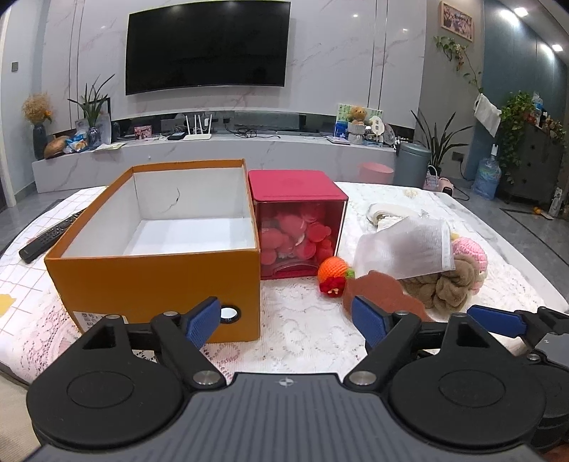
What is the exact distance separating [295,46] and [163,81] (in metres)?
0.976

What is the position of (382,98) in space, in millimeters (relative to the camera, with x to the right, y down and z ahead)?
(772, -1120, 1813)

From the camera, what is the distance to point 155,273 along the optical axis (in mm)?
198

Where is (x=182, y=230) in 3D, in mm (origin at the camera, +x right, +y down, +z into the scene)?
(-177, -15, 439)

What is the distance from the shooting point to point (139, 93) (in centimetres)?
158.5

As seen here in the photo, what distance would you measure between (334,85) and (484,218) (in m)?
1.553

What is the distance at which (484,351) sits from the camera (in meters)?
0.059

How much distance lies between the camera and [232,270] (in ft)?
0.692

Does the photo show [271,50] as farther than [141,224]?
Yes

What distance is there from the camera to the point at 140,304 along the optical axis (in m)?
0.213

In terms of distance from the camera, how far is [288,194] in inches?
12.20

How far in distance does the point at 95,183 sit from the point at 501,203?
12.261 feet

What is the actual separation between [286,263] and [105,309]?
0.230m

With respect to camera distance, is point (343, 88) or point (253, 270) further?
point (343, 88)

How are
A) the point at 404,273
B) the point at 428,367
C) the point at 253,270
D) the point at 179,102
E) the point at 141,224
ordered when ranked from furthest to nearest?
the point at 179,102, the point at 141,224, the point at 404,273, the point at 253,270, the point at 428,367

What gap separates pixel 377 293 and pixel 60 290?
0.344 m

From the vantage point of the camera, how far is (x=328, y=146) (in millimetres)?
1745

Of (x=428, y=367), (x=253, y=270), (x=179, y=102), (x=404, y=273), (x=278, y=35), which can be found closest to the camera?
(x=428, y=367)

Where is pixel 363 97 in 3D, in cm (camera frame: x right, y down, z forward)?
(61.0, -110.0, 180.5)

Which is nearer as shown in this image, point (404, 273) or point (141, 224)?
point (404, 273)

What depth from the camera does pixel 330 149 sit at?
5.766 ft

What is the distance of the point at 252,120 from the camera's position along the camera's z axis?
6.059ft

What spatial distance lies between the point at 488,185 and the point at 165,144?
9.459 feet
